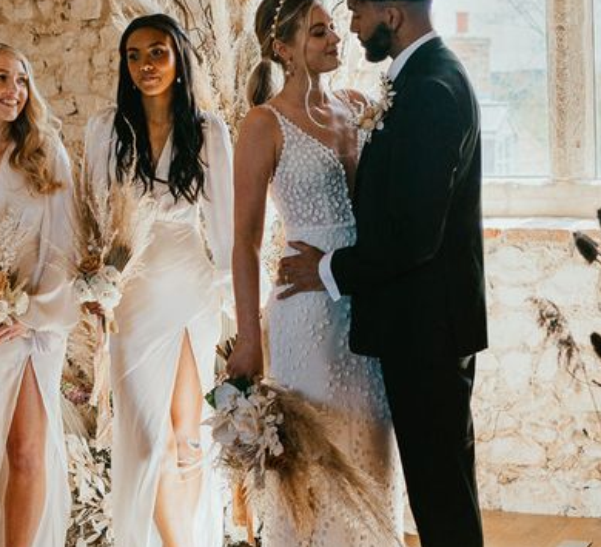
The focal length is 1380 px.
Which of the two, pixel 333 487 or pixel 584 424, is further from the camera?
pixel 584 424

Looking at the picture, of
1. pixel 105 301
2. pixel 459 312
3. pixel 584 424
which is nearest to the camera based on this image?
pixel 459 312

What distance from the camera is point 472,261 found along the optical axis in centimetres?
323

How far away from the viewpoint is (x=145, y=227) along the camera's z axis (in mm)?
4002

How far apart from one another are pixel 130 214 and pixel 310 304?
2.63 ft

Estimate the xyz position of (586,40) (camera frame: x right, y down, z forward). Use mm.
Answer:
(1140, -928, 5463)

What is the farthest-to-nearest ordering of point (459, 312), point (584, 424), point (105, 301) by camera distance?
point (584, 424) > point (105, 301) > point (459, 312)

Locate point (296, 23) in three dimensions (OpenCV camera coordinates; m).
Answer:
(-0.01, -0.62, 3.40)

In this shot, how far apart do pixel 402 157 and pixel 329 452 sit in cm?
72

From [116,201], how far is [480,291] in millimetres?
1258

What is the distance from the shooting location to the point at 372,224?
10.3 feet

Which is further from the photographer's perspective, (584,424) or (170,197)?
(584,424)

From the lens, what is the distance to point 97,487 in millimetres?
4782

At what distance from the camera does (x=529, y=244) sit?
5.27 metres

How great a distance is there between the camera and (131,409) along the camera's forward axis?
13.4ft

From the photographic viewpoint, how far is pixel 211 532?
4253 millimetres

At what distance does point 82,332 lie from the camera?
16.3ft

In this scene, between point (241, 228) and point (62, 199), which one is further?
point (62, 199)

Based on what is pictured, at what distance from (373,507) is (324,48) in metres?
1.13

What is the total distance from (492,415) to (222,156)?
1.83 metres

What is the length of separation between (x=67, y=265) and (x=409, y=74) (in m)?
1.41

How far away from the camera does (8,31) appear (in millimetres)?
6246

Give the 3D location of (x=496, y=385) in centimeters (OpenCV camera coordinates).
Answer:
(77, 44, 537)
